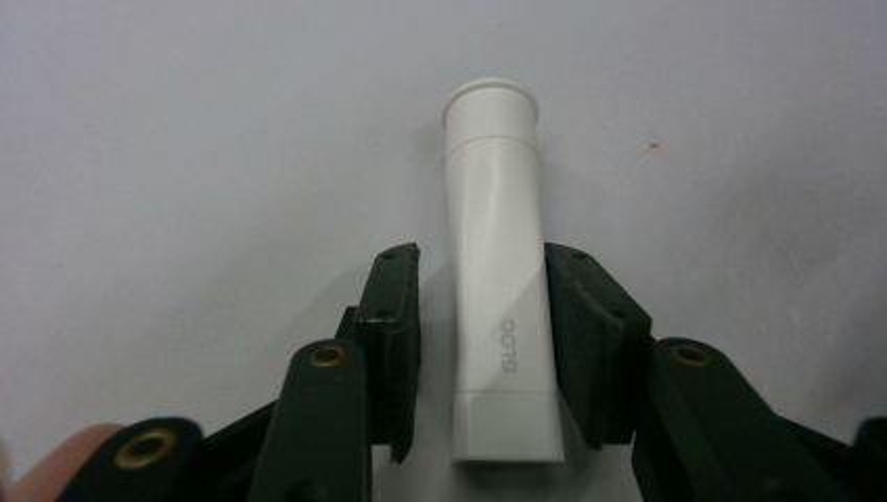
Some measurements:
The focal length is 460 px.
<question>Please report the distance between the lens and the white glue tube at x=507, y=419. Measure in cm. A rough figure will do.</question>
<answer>7 cm</answer>
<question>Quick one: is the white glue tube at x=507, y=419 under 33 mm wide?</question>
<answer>yep</answer>
